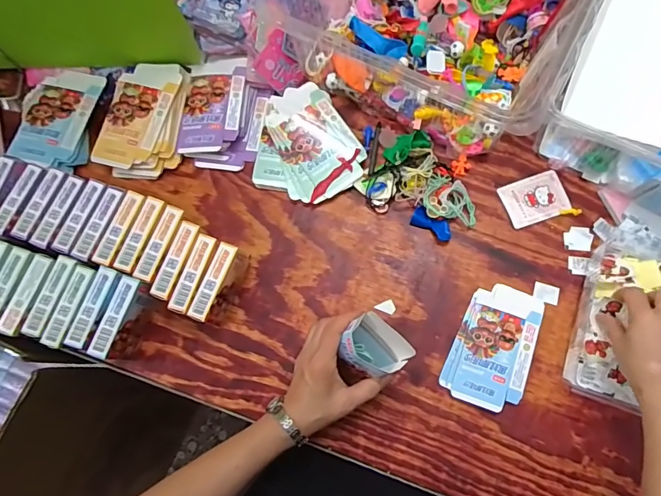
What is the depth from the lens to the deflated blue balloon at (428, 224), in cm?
59.5
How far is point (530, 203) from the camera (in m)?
0.61
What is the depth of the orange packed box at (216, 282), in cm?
54.1
